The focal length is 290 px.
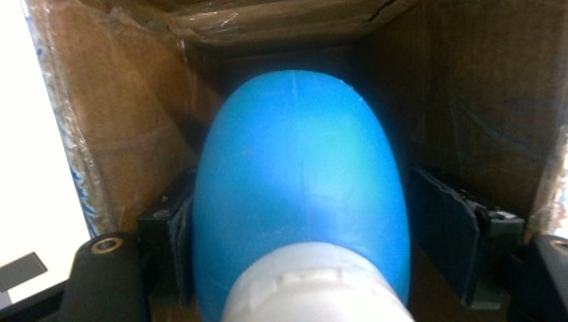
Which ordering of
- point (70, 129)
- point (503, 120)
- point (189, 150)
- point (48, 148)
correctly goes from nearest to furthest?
point (70, 129)
point (503, 120)
point (189, 150)
point (48, 148)

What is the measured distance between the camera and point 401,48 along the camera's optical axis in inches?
5.04

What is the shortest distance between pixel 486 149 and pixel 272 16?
8.8 cm

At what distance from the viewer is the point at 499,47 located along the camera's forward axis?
0.248 feet

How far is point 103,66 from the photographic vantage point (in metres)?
0.065

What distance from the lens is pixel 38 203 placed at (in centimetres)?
23.5

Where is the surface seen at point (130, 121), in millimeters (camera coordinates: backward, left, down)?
(-75, 40, -10)

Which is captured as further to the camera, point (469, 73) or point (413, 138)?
point (413, 138)

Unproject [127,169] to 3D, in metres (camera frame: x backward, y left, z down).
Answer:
(-0.063, 0.034, 0.002)

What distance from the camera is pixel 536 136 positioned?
67 millimetres

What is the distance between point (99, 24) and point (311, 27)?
0.096 m

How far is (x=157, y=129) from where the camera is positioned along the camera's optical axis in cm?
8.8

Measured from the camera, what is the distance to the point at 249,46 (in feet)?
0.507

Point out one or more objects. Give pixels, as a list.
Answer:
- blue bottle (302,161)
- white cap (315,287)

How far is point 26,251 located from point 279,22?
28.3cm

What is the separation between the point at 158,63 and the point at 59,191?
8.18 inches

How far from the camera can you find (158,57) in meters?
0.092

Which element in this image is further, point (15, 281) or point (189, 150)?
point (15, 281)
